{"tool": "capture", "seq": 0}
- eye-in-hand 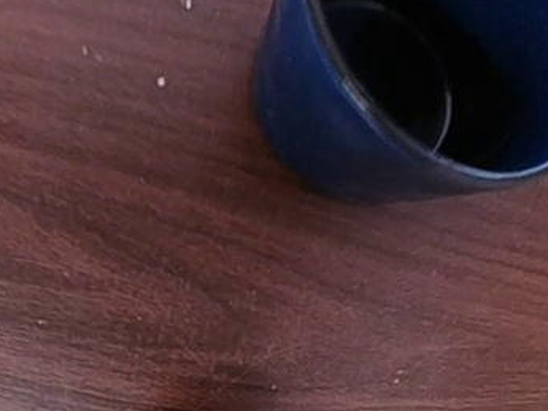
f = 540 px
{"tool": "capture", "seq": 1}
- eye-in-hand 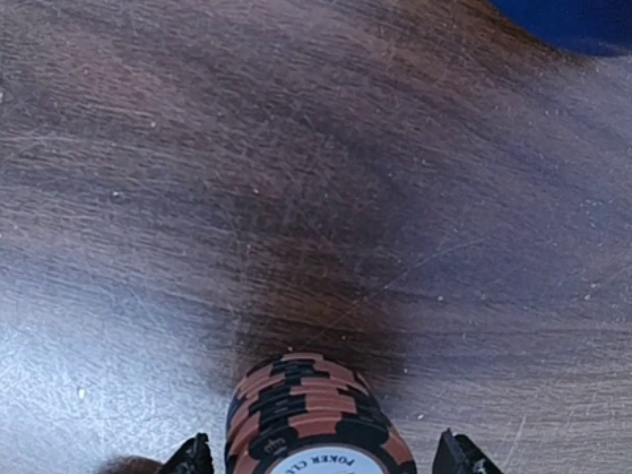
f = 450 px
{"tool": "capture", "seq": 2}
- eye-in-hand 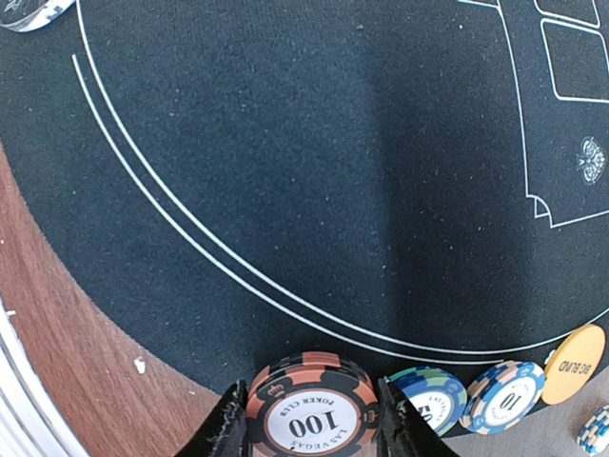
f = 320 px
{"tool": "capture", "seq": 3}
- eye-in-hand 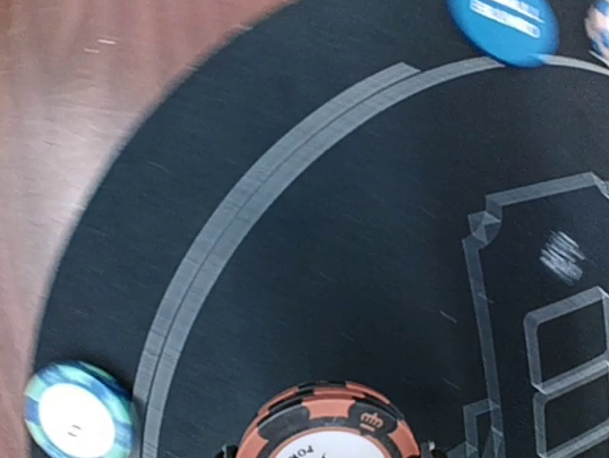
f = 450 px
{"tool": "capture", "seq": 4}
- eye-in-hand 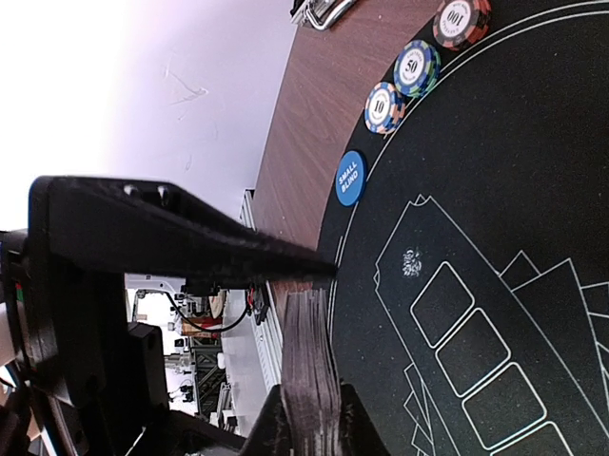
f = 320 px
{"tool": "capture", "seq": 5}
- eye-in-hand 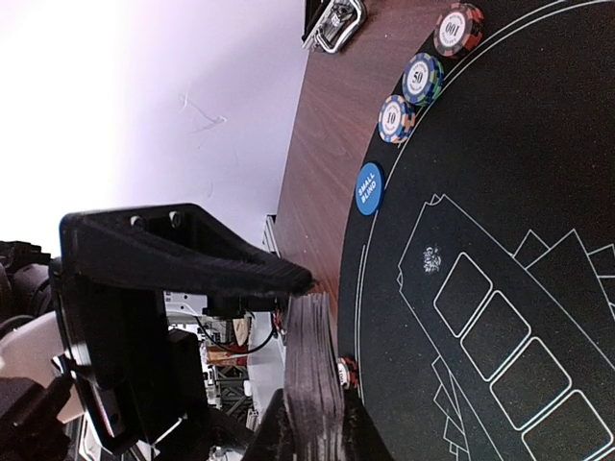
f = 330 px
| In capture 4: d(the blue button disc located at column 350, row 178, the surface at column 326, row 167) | 69 millimeters. |
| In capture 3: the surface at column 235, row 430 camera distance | 148 millimeters. |
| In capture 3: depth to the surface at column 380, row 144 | 157 millimeters. |
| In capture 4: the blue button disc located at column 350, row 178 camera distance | 275 millimeters. |
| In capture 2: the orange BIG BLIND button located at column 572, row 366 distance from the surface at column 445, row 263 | 108 millimeters. |
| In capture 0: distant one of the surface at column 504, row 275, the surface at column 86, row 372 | The surface at column 504, row 275. |
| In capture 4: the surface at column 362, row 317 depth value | 252 millimeters. |
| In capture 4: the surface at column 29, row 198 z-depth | 62 millimeters. |
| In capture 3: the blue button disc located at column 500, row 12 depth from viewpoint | 161 millimeters. |
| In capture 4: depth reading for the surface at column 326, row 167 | 339 millimeters. |
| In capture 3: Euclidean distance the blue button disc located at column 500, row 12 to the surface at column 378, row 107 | 72 millimeters. |
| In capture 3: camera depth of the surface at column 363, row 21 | 158 millimeters. |
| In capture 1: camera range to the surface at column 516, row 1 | 83 millimeters. |
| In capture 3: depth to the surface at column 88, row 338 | 144 millimeters. |
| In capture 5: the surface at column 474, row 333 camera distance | 169 millimeters. |
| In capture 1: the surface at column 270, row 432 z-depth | 82 millimeters. |
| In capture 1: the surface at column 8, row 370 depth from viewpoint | 106 millimeters. |
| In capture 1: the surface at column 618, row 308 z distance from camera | 115 millimeters. |
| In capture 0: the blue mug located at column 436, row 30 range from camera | 189 millimeters. |
